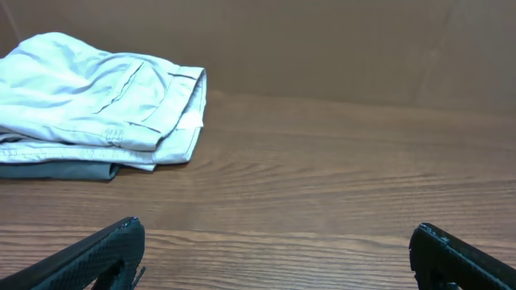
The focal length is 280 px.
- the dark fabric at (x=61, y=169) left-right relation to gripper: left
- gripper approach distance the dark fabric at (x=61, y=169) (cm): 20.6
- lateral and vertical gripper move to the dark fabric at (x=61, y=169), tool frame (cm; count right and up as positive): [-25.7, -11.0]
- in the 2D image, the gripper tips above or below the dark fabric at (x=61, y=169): below
